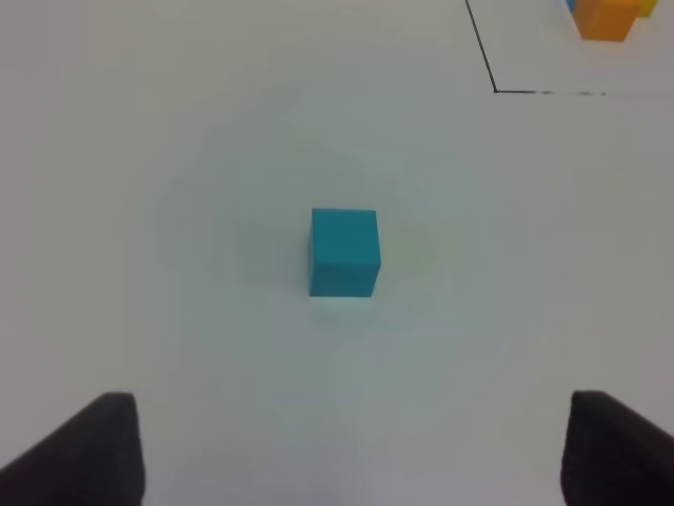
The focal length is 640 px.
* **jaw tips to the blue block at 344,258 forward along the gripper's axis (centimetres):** 23.4
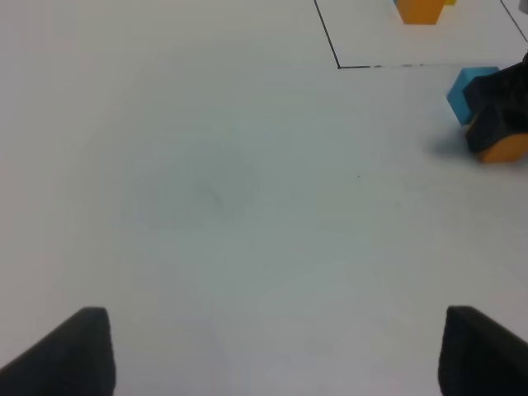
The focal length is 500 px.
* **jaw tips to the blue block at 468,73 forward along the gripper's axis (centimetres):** 38.6
